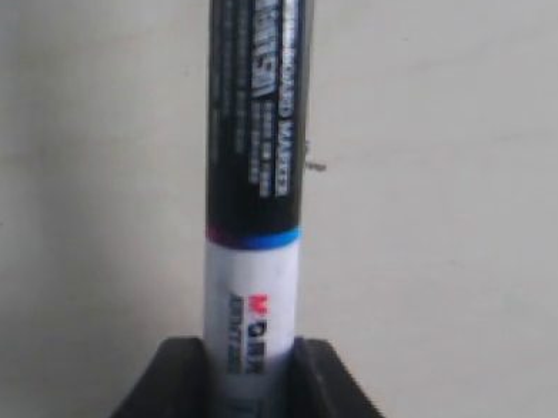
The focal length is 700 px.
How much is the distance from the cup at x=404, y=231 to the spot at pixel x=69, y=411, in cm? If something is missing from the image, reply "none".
none
Where in the image can you see a marker? If something is missing from the image, reply "none".
x=251, y=180
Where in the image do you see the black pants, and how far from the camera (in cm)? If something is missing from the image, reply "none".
none
